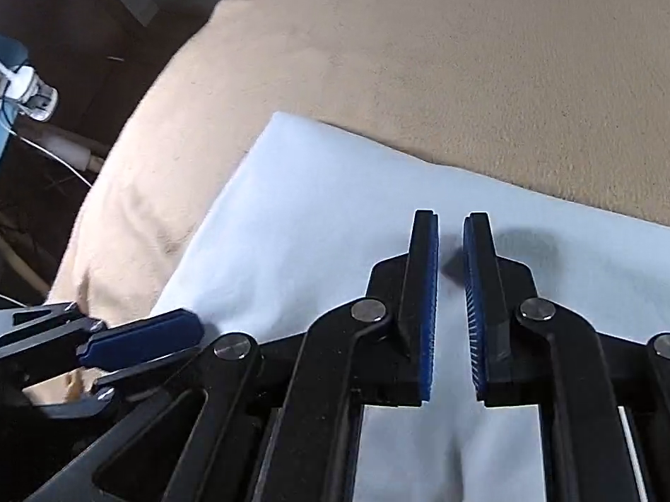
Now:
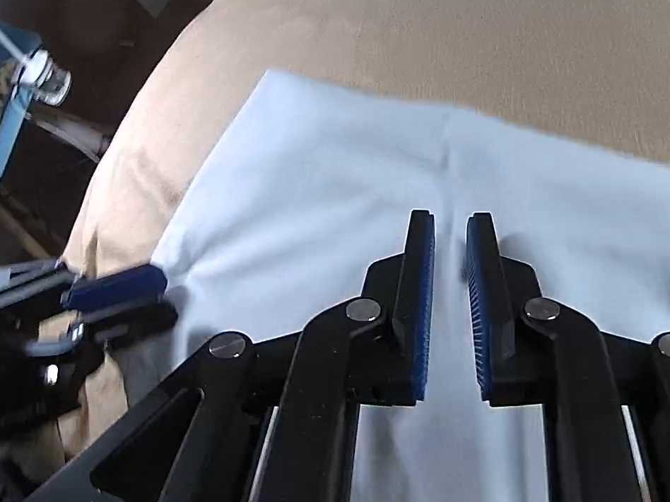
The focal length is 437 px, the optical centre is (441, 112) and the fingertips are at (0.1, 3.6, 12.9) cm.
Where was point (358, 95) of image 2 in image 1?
[379, 145]
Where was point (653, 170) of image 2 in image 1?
out of view
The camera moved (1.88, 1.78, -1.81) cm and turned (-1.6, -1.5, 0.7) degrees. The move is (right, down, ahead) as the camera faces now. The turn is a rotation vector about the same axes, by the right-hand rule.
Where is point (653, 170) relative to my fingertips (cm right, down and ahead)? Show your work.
Match in image 1: out of view, so can't triangulate
Depth: about 13.0 cm
Right of the camera: about 6.9 cm
Down from the camera: about 1.9 cm
From the fingertips = (right, down, depth) - fingertips = (6.9, 1.9, 13.0) - (0.1, 3.6, 12.9) = (6.8, -1.7, 0.1) cm
Between the fingers? no
